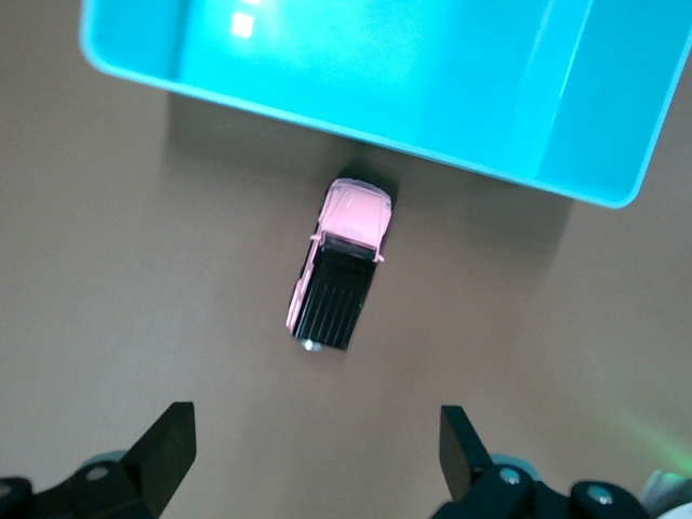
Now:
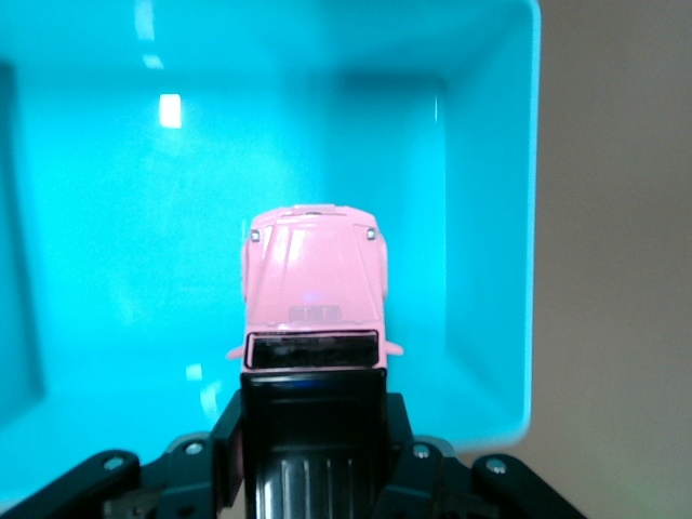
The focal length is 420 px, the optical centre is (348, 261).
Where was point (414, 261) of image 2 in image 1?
[537, 86]
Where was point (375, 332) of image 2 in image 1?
moved
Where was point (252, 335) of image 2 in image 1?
moved
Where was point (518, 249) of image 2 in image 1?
[669, 54]
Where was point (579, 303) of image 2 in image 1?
[663, 186]
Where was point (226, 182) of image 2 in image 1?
out of view
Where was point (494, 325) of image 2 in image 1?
[608, 140]
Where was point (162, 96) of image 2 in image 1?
out of view
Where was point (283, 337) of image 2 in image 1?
moved
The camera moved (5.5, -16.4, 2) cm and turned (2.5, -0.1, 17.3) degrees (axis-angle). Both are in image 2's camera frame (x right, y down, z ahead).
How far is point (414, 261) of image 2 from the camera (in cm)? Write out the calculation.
Same point in image 1: (537, 86)
Lens distortion: small
Corrected for the turn = (537, 86) rotated by (-2.5, 0.1, -17.3) degrees = (477, 60)
Parallax in y = 60 − 261 = -201 px
Pixels from centre = 60 − 261 = -201 px
Depth = (focal length × move down − pixels from centre × move ahead) / parallax = (420 × (-16.4) − (-201) × 2) / (-201) = (-6888 − (-402)) / (-201) = -6486 / (-201) = 32.3 cm
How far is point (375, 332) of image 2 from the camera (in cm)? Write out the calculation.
Same point in image 1: it moved, so can't triangulate
Depth by eye ≈ 14.9 cm
